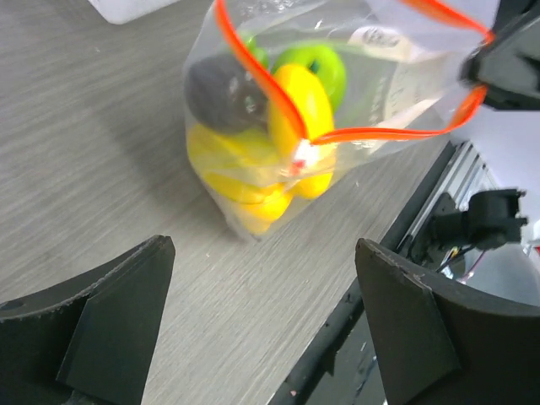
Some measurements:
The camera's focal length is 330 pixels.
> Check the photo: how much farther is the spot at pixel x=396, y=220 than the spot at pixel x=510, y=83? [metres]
Roughly 0.373 m.
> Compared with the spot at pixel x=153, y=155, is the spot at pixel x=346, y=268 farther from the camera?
Yes.
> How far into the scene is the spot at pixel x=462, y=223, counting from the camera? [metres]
Roughly 0.558 m.
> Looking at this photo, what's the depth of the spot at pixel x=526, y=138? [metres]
Roughly 0.711 m.
